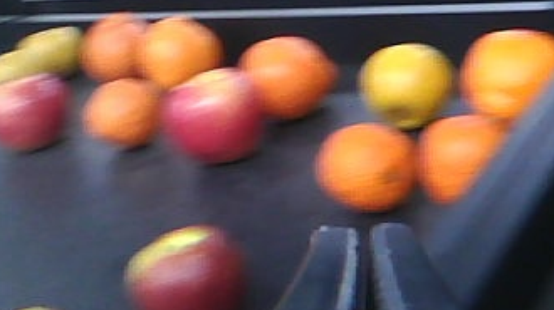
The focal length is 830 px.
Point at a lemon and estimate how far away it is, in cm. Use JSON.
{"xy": [407, 81], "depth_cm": 78.4}
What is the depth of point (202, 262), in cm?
53.5
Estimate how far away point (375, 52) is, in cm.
100.2
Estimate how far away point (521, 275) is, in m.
0.496
